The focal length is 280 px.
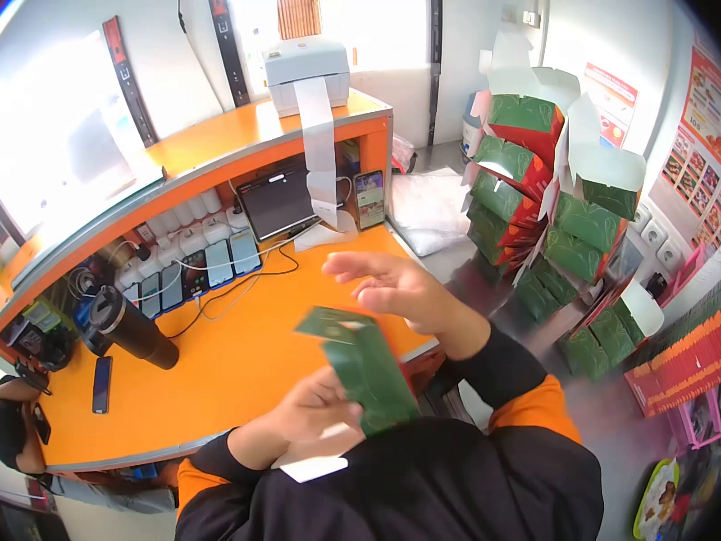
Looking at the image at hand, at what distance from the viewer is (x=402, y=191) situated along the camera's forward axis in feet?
2.590

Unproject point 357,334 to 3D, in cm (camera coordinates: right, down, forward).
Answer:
(-0.2, 5.5, 23.4)

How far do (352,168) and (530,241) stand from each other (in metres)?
0.553

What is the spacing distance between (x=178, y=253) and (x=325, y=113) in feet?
1.885

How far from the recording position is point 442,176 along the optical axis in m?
0.835

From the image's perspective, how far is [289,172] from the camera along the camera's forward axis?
0.687 meters

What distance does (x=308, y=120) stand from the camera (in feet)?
1.536

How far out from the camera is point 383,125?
546 millimetres

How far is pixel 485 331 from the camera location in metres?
0.258

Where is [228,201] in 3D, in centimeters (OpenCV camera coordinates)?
(-41.7, -22.0, 78.8)

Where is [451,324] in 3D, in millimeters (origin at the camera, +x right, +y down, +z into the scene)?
(84, 49, 241)

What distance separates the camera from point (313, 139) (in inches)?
19.59

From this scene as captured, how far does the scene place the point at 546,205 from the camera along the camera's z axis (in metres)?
0.358

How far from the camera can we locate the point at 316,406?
9.27 inches

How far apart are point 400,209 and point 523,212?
0.377 m

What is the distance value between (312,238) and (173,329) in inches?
16.76

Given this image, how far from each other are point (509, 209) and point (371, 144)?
328mm
